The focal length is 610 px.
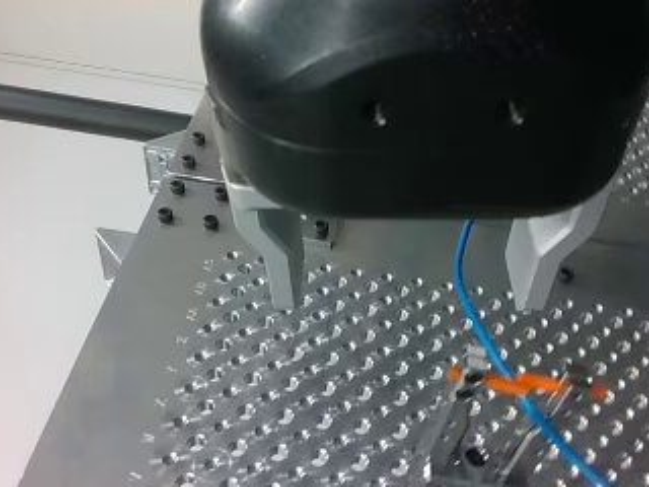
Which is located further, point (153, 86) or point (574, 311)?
point (153, 86)

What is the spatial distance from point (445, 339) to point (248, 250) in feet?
0.452

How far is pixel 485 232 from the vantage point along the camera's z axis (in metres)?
0.439

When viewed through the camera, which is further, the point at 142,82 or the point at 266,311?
the point at 142,82

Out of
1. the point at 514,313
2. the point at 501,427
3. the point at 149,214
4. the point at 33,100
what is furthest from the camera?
the point at 33,100

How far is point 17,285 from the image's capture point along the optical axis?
127.8 centimetres

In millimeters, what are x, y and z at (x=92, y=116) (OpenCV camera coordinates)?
(-199, -109, 549)

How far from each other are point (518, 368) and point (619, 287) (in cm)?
11.4

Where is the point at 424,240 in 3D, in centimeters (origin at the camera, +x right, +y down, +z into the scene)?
(7.0, -0.2, 42.7)

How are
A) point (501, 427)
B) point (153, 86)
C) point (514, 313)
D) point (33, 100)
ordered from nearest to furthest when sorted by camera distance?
point (501, 427) → point (514, 313) → point (33, 100) → point (153, 86)

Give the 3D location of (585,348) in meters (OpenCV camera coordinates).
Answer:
(0.160, 0.064, 0.369)

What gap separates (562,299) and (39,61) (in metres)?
1.793

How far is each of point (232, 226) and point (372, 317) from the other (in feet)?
0.383

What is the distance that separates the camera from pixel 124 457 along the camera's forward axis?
0.295m

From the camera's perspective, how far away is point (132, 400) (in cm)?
31.7

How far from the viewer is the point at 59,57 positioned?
1799 mm

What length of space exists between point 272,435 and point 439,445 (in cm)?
16.0

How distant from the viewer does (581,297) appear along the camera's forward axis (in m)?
0.400

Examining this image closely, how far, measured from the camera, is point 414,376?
342mm

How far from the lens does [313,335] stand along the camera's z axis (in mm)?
356

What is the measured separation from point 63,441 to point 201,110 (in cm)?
29.5

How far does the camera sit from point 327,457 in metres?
0.303

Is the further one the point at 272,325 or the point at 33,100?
the point at 33,100
